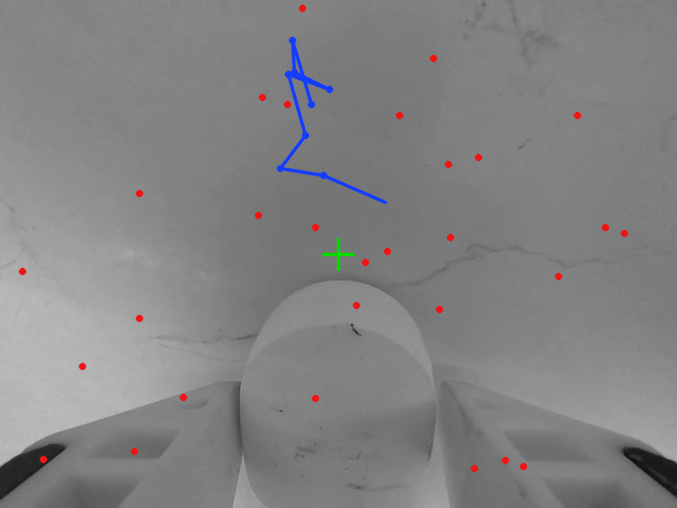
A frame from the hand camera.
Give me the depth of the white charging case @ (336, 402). 8 centimetres
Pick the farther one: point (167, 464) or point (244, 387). Point (244, 387)
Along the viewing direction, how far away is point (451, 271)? 10 centimetres
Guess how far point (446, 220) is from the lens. 9 centimetres
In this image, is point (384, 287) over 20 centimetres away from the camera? No
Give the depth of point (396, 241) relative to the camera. 9 centimetres
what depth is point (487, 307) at 10 centimetres
